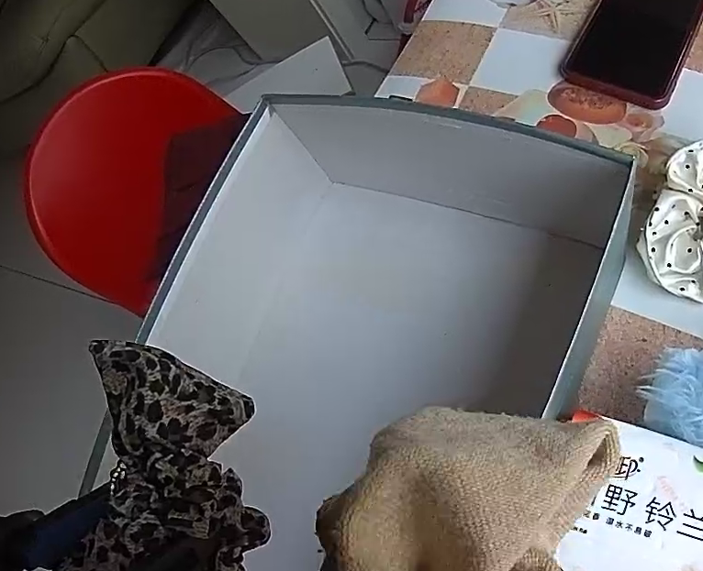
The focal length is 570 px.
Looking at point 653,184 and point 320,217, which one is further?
point 320,217

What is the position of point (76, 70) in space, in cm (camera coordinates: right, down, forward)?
(-61.0, -50.6, 109.5)

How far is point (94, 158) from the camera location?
2.246 ft

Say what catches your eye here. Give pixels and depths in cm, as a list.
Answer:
- printed flat packet (652, 547): 18.3 cm
- tan knitted sock (469, 538): 8.0 cm
- dark phone (639, 29): 33.5 cm

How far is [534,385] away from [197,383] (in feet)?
0.59

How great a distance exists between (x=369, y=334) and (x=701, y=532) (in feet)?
0.70

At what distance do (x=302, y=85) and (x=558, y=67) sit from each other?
67.4cm

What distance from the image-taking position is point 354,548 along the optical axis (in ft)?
0.28

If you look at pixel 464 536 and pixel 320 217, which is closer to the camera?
pixel 464 536

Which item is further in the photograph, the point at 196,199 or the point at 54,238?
the point at 196,199

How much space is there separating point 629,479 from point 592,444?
0.13 m

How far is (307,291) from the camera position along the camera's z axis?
0.36 metres

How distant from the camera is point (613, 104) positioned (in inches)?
13.10

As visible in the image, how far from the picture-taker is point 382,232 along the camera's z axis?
35.8 centimetres

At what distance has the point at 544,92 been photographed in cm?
35.5

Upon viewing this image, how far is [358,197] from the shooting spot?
37.5 centimetres

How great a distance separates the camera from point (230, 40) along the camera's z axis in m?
1.42

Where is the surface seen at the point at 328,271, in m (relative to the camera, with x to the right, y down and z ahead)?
(-0.015, -0.009, 0.363)
